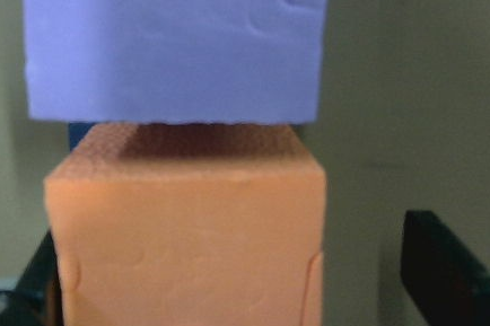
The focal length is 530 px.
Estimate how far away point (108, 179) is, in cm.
10.9
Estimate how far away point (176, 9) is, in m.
0.10
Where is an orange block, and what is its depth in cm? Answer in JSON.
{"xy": [187, 226], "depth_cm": 11.1}
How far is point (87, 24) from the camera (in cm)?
10.1
